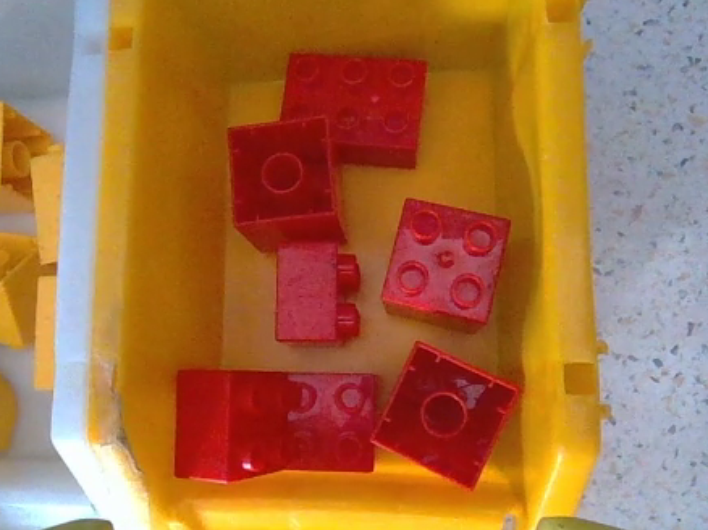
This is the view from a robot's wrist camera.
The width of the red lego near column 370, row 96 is 46 mm.
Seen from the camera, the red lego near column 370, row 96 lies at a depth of 211 mm.
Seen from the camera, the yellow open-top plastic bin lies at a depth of 188 mm.
